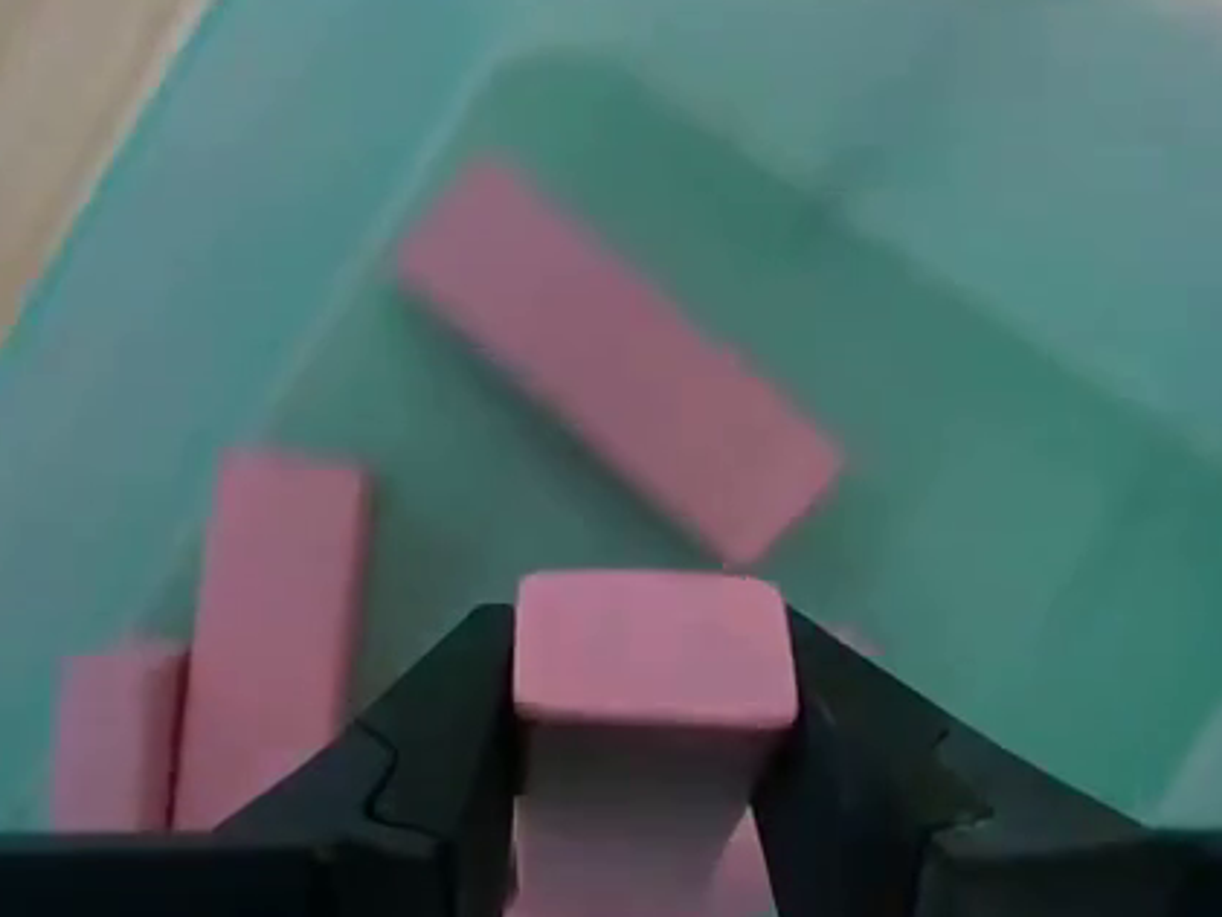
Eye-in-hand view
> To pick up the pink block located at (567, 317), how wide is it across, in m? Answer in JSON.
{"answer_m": 0.026}
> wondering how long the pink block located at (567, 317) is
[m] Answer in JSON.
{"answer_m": 0.078}
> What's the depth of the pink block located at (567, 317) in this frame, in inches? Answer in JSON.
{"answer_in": 6.0}
